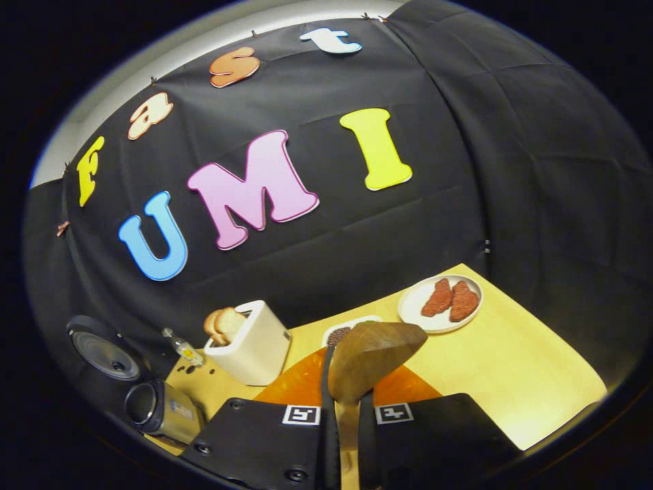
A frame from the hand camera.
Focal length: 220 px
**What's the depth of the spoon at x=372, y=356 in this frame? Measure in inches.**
Somewhere near 2.7 inches.

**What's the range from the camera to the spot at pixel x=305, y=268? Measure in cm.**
The depth is 68.1 centimetres.

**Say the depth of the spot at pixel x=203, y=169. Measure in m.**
0.579 metres.

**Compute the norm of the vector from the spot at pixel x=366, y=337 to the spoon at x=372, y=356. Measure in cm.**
Just about 0.9 centimetres.

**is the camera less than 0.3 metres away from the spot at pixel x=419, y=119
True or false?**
false

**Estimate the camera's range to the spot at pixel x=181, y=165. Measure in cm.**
Its depth is about 56.6 centimetres.

